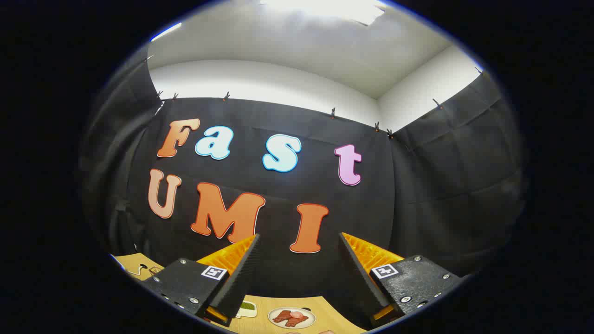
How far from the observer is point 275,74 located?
1593 millimetres

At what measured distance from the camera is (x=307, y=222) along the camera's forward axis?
714 millimetres

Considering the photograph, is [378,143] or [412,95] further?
[412,95]

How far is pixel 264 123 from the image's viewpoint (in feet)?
2.94

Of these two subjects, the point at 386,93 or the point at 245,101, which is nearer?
the point at 245,101

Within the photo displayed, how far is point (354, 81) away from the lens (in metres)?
1.76

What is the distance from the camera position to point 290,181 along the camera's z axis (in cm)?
77.8

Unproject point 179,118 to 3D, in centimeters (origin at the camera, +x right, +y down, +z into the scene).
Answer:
(-88.2, -45.0, 76.9)

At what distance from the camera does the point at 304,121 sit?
979mm

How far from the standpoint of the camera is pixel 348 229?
73.9cm

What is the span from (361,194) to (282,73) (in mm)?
1959

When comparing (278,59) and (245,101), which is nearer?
(245,101)

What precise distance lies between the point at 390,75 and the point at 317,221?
221.2 centimetres

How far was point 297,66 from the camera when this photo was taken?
171.0cm

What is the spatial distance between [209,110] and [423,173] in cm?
150.3

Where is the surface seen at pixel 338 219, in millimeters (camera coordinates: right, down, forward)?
(197, 282, 753)

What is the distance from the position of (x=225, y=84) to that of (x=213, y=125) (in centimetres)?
103.2

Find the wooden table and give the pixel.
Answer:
(134, 265)
